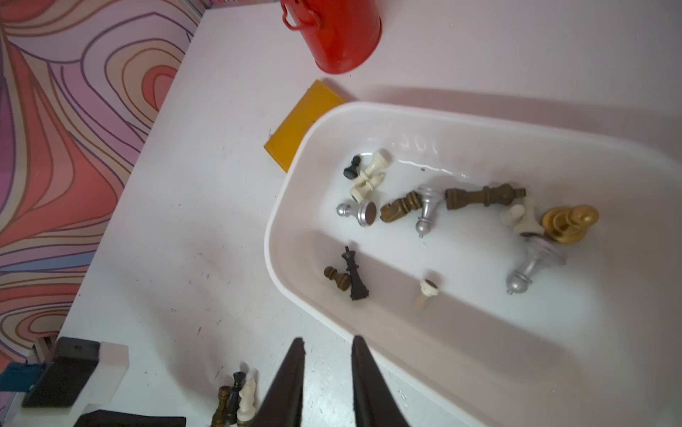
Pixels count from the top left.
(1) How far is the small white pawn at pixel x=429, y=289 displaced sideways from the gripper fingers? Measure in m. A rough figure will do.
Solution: 0.08 metres to the right
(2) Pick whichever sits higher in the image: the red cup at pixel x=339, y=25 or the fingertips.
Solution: the red cup at pixel x=339, y=25
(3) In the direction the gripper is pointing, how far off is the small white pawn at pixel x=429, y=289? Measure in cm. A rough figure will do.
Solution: 9 centimetres
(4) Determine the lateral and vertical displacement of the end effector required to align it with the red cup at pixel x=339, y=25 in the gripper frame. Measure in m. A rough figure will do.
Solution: 0.01 metres to the right, 0.14 metres up
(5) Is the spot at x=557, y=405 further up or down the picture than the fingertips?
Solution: down
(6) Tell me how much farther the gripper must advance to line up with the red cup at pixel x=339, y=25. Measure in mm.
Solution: 258 millimetres
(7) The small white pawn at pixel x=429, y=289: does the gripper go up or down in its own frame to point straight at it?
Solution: down
